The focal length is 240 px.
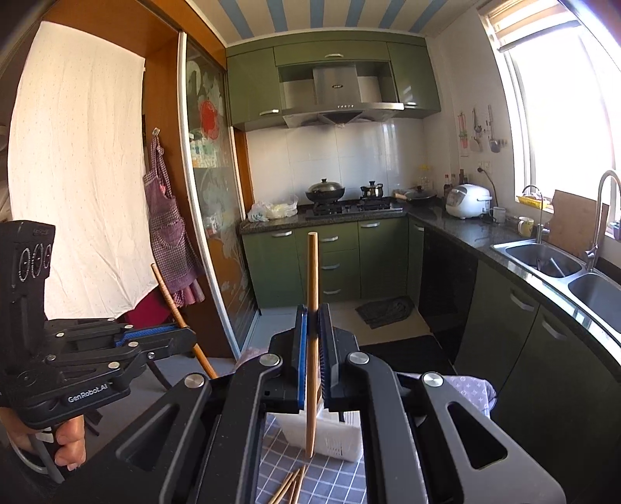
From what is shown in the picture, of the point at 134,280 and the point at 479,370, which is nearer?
the point at 479,370

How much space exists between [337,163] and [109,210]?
183.7cm

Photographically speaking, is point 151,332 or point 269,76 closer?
point 151,332

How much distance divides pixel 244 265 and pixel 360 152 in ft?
4.71

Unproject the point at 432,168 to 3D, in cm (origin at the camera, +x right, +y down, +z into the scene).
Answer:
(115.3, -81.2, 189.9)

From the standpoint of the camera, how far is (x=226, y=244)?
1.53 meters

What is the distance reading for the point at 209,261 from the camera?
4.029 ft

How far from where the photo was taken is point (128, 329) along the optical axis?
13.1 centimetres

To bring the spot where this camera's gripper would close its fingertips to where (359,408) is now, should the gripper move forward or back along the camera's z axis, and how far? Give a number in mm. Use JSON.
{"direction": "back", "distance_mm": 62}

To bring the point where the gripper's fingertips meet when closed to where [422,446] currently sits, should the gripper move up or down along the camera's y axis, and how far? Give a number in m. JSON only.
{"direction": "down", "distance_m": 0.021}

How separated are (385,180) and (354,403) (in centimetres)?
227.0

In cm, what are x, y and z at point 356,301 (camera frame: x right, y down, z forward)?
(40.4, 38.4, 195.3)

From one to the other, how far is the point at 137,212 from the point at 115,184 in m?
0.21

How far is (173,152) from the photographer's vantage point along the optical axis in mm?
1047

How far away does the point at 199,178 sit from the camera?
3.976 feet

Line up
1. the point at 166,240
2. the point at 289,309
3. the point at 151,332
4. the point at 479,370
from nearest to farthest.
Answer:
the point at 151,332
the point at 479,370
the point at 166,240
the point at 289,309

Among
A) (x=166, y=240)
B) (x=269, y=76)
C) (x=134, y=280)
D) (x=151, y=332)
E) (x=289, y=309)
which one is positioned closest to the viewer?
(x=151, y=332)

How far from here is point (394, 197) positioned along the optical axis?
1995mm

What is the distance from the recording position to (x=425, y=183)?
74.24 inches

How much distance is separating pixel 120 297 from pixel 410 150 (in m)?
2.48

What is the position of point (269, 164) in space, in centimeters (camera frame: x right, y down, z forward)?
(-36.4, -83.9, 207.7)

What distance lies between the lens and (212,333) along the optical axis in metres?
1.43

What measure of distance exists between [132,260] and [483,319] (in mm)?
1655

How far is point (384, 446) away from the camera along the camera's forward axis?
41mm

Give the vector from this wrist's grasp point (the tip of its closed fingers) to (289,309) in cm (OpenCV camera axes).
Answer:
(-16.2, 41.9, 188.0)

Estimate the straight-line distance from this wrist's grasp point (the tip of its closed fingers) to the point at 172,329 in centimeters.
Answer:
10.3

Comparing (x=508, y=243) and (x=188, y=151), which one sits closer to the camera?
(x=508, y=243)
